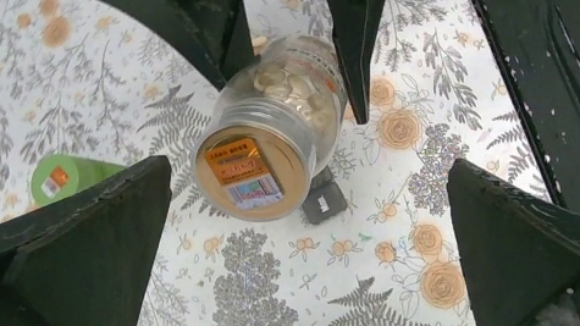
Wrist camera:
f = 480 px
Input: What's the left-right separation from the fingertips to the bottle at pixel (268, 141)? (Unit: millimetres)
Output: Left by 12 millimetres
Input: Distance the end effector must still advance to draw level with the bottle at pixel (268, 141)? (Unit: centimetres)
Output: Approx. 0.8 centimetres
